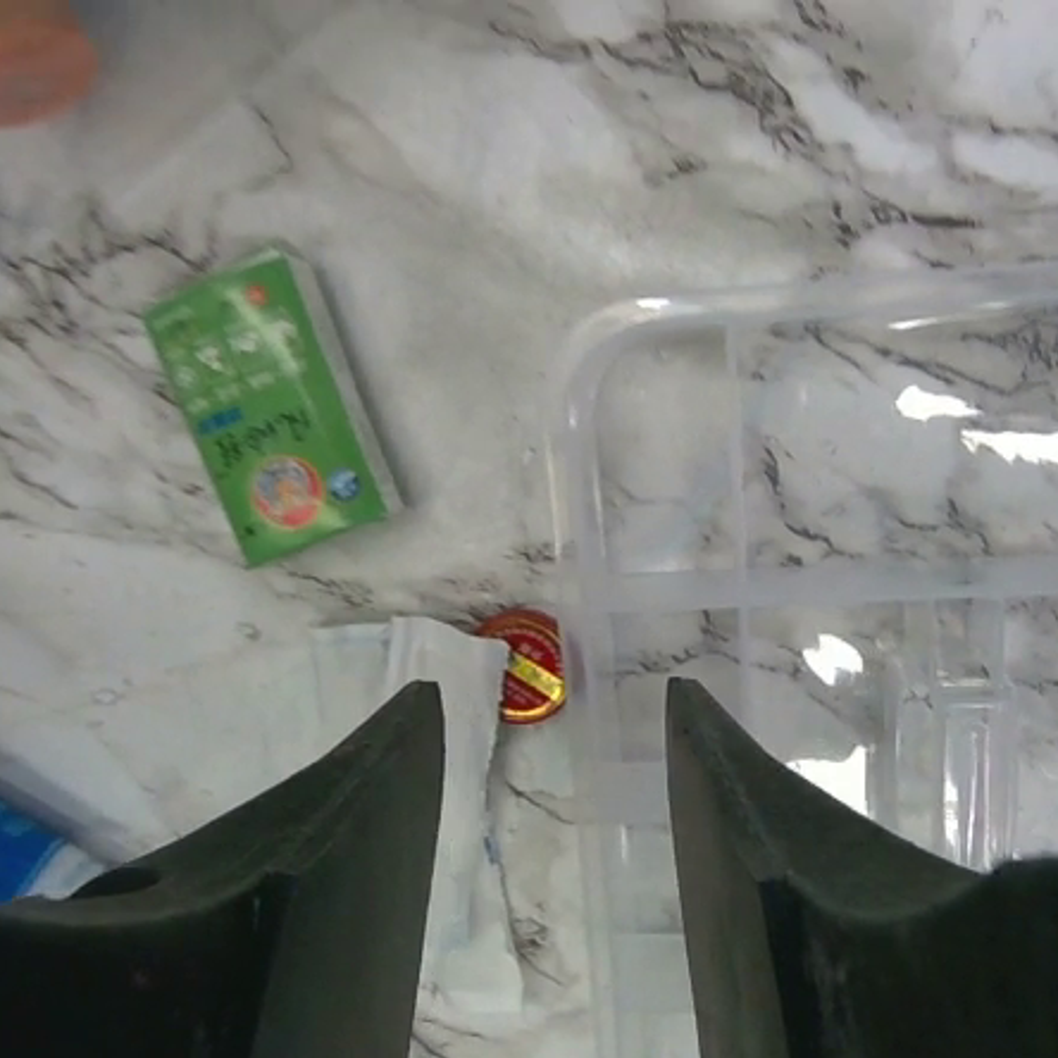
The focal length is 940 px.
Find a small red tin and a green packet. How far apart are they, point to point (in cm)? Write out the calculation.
Small red tin: pixel (525, 663), depth: about 20.9 cm
Green packet: pixel (270, 406), depth: about 18.9 cm
Offset across the image: about 7.4 cm
Depth offset = 20.9 - 18.9 = 2.0 cm
Straight-line distance = sqrt(offset across the image^2 + depth offset^2) = sqrt(7.4^2 + 2.0^2) = 7.7 cm
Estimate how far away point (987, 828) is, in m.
0.211
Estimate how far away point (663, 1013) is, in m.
0.233
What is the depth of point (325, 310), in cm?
19.7
